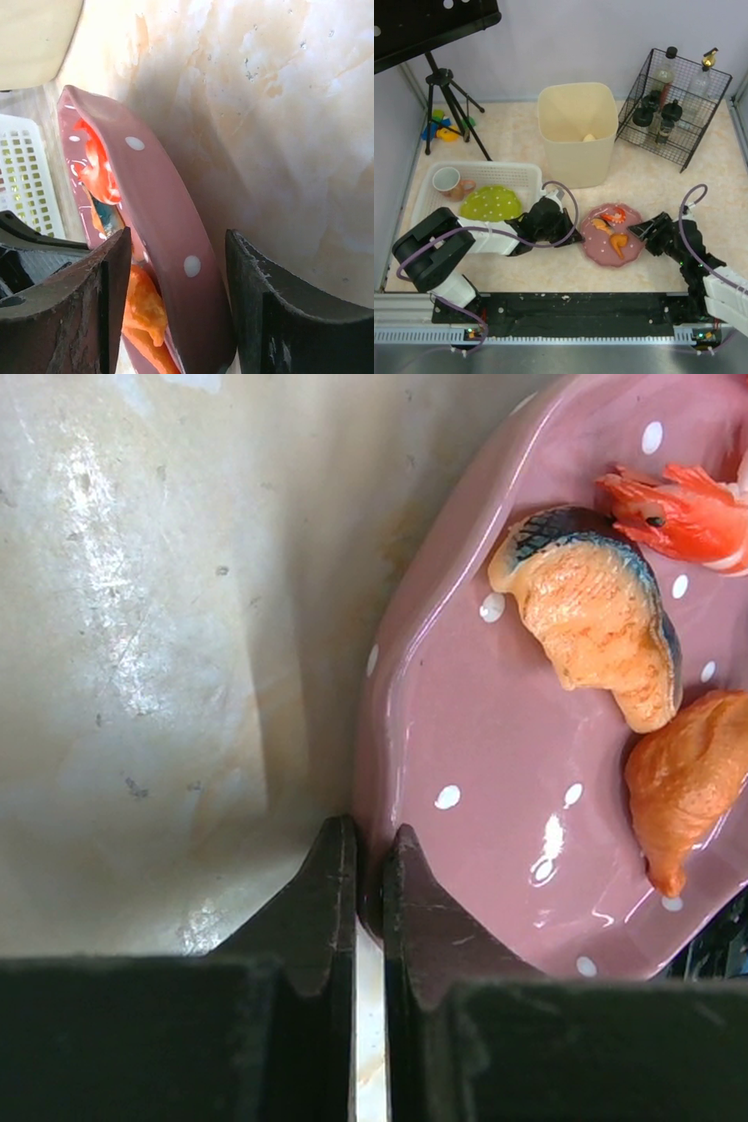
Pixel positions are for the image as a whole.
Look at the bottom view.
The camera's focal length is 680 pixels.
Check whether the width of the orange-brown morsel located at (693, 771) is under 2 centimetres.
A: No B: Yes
A: No
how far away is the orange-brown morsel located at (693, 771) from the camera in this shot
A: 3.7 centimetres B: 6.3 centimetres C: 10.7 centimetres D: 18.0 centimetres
D: 18.0 centimetres
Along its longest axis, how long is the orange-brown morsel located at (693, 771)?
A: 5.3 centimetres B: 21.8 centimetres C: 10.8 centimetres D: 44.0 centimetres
A: 5.3 centimetres
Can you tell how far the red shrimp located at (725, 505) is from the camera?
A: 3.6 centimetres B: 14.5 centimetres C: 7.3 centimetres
B: 14.5 centimetres
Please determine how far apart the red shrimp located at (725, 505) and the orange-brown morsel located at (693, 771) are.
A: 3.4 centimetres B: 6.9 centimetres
B: 6.9 centimetres
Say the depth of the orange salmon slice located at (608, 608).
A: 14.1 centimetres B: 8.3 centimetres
A: 14.1 centimetres
